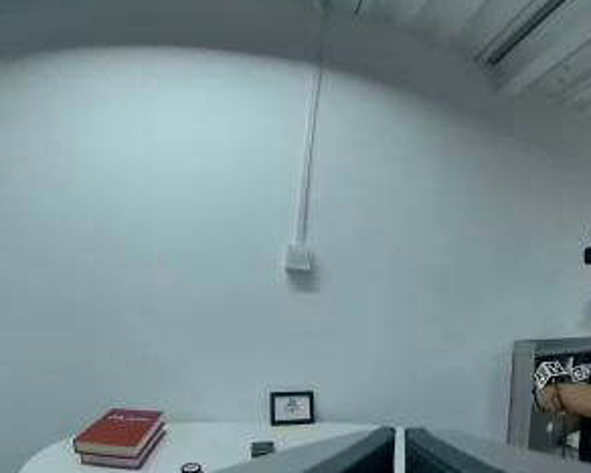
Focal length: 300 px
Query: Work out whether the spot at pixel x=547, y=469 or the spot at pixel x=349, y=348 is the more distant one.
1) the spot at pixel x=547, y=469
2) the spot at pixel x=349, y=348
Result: 2
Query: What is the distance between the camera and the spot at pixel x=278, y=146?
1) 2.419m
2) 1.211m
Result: 2
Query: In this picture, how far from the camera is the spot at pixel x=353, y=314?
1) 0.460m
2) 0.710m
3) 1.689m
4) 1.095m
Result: 4
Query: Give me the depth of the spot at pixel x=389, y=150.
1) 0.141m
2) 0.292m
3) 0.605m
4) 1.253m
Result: 4
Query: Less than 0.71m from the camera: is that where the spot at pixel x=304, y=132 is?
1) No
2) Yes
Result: 1
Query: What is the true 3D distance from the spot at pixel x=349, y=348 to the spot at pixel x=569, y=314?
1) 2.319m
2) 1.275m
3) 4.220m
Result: 2
